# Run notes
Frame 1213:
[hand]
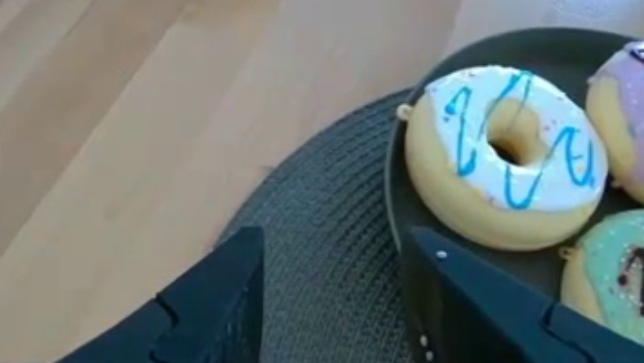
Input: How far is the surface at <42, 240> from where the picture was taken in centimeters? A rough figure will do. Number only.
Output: 24
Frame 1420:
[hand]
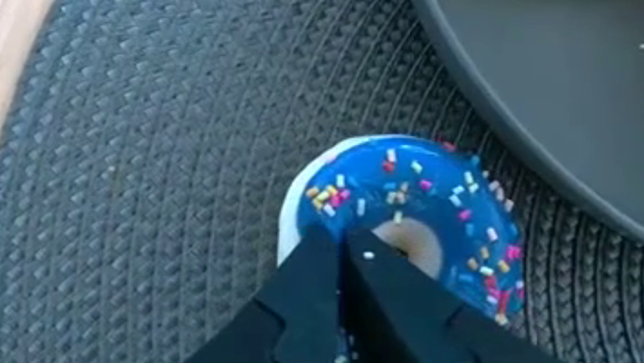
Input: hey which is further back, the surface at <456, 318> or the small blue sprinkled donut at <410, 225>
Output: small blue sprinkled donut at <410, 225>
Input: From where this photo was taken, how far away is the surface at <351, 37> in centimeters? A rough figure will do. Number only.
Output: 13
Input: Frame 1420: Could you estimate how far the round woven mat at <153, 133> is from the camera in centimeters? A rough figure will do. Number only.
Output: 12
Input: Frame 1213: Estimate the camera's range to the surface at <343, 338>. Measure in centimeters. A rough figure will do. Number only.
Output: 23
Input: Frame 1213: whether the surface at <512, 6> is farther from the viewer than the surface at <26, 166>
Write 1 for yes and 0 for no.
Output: 1
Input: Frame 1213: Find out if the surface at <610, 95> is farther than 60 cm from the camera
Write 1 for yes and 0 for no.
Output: 0
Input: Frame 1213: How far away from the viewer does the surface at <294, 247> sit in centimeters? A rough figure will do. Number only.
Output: 25
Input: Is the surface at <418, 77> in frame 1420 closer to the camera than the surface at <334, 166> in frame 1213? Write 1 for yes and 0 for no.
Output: 1
